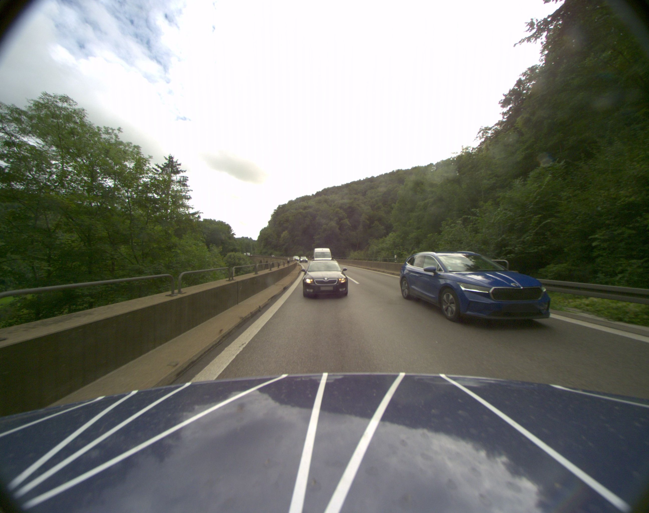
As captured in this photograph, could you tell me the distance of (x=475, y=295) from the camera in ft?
20.4

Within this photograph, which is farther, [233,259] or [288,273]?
[233,259]

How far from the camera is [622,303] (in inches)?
193

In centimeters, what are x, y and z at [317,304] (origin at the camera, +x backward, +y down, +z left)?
(-806, 161, 30)

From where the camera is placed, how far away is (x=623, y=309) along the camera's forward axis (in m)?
5.22

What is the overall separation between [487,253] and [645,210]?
5.67m

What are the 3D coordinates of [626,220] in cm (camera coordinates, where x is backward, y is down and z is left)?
(-765, -130, -1011)

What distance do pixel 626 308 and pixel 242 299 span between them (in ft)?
30.5

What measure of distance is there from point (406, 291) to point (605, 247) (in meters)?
7.39

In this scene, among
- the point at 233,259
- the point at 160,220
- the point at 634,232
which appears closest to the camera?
the point at 634,232

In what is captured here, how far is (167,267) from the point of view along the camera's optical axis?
1294cm

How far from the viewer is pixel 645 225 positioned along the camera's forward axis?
6810 millimetres

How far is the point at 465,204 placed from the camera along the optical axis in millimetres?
21853

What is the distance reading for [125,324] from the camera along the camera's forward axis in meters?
3.06

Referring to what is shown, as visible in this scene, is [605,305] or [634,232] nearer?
[605,305]

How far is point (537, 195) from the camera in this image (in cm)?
1078

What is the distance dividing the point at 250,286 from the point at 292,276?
374 inches

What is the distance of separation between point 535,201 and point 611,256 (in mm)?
4642

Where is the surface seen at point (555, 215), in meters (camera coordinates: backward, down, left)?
(-10.81, -2.08, -10.92)

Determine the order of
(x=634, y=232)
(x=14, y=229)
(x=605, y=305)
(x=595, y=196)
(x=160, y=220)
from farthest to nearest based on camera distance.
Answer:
(x=160, y=220)
(x=14, y=229)
(x=595, y=196)
(x=634, y=232)
(x=605, y=305)

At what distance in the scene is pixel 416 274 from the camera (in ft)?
23.7

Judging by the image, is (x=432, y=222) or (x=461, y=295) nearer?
(x=461, y=295)

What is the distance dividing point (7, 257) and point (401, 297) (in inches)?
677
